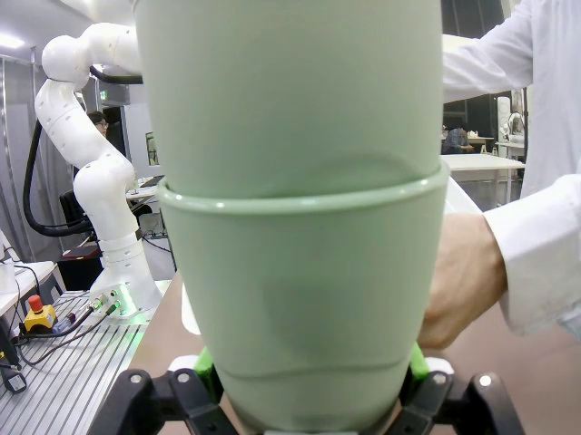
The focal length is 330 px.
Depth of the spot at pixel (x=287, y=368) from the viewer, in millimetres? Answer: around 74 millimetres
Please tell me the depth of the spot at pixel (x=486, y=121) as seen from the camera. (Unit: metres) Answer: around 5.756 metres
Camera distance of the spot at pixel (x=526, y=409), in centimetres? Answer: around 23.7 centimetres
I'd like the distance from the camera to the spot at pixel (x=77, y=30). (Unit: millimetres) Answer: around 2792 millimetres
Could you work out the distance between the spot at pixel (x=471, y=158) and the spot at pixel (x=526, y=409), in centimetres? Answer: around 222.9 centimetres
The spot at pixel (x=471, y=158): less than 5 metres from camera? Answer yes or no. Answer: yes
